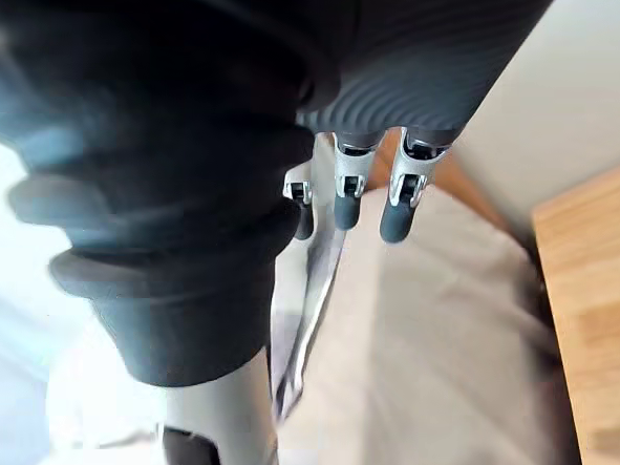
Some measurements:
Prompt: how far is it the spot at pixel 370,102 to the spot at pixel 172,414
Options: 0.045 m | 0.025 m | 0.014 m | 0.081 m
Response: 0.081 m

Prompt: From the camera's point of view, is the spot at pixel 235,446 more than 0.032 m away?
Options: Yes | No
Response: Yes

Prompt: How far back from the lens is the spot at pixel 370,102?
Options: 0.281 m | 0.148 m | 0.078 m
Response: 0.078 m

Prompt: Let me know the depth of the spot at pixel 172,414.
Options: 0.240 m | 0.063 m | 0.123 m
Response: 0.063 m

